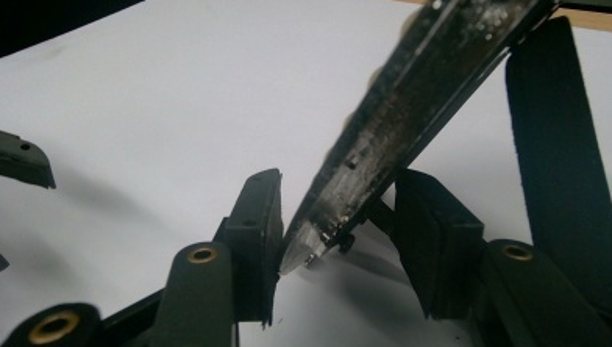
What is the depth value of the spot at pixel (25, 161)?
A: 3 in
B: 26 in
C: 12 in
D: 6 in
D
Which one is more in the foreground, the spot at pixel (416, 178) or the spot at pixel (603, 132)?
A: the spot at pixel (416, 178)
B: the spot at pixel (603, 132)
A
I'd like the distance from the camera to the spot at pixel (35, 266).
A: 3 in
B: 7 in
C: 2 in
B
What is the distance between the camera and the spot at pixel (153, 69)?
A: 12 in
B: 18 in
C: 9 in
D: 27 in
A
